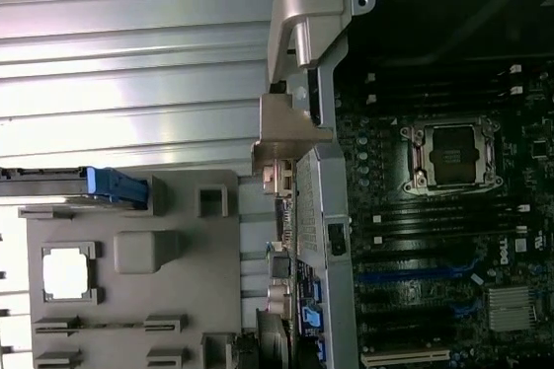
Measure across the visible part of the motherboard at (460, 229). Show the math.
Actual span ≈ 30.6 cm
Edge pixels: (452, 65), (468, 367)
Apparent span = √((468 - 452)² + (367 - 65)²) = 302 px
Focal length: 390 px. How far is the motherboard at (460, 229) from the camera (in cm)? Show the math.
Distance from the camera = focal length × actual span / apparent span = 390 × 30.6 / 302 = 39.5 cm
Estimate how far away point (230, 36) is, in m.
0.40
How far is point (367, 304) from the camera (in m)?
0.39
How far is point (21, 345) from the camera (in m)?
0.41
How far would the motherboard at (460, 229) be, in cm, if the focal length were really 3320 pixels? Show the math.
Distance from the camera = focal length × actual span / apparent span = 3320 × 30.6 / 302 = 336.4 cm
